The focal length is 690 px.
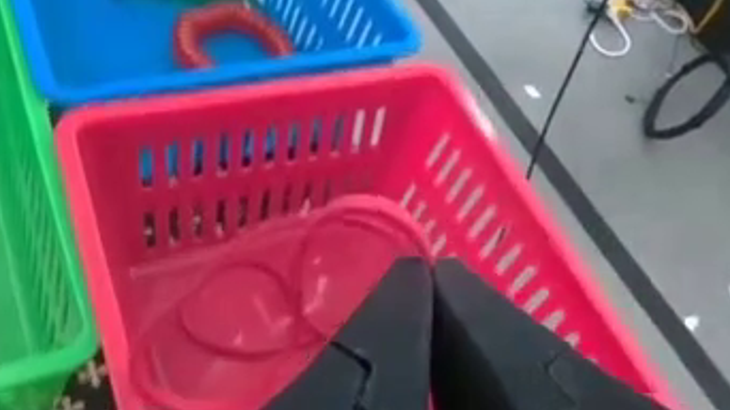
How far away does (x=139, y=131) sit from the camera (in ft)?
0.564

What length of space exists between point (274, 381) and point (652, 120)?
187.3cm

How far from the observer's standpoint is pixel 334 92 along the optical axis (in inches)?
7.58

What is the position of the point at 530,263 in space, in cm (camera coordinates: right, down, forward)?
(4.3, 1.5, 18.2)

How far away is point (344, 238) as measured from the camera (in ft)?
0.731

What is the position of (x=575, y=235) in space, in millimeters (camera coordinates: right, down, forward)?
(480, 69, 1579)

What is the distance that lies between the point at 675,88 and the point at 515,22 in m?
0.501

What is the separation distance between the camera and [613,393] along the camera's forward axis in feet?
0.213

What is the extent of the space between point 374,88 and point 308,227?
0.168 feet

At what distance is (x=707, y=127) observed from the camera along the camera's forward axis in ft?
6.372

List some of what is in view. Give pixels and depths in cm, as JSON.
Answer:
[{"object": "red basket", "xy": [485, 195], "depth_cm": 19.3}]

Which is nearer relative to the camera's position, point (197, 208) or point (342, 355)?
point (342, 355)

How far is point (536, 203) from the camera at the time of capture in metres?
0.182

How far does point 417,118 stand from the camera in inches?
8.28

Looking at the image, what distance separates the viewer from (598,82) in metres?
1.962

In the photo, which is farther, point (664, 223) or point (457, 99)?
point (664, 223)

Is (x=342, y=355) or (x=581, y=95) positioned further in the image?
(x=581, y=95)

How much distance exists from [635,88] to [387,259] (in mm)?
1953
